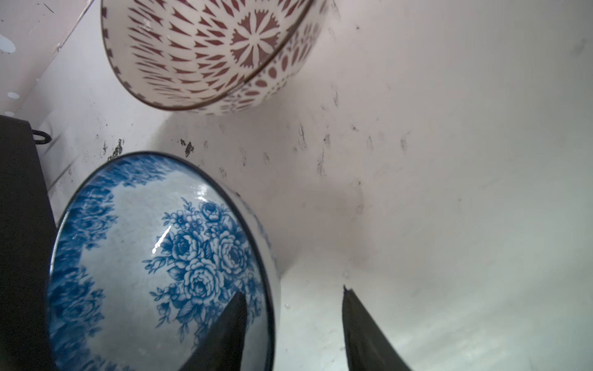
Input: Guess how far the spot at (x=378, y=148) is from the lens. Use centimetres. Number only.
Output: 11.2
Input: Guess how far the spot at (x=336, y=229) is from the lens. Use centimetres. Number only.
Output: 11.7
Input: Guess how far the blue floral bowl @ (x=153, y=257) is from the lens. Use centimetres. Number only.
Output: 13.3
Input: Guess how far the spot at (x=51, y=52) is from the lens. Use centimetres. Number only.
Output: 24.5
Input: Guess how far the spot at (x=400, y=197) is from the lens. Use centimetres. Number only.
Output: 10.8
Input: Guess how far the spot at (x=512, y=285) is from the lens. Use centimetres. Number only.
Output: 9.1
